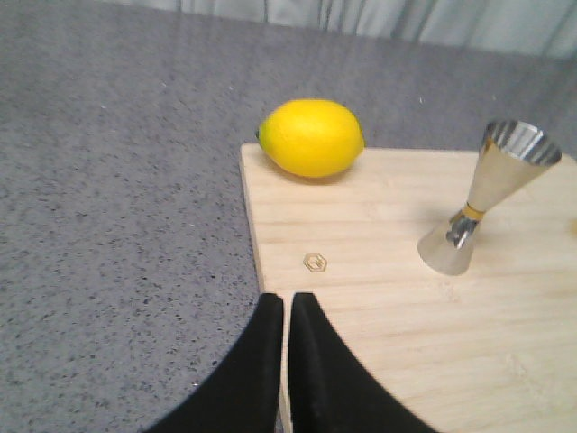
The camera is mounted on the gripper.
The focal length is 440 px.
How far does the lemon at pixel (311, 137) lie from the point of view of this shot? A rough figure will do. 35 cm
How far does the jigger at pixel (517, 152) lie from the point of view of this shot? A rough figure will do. 29 cm
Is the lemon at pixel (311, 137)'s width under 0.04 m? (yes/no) no
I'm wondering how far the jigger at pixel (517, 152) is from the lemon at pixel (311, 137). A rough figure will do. 14 cm
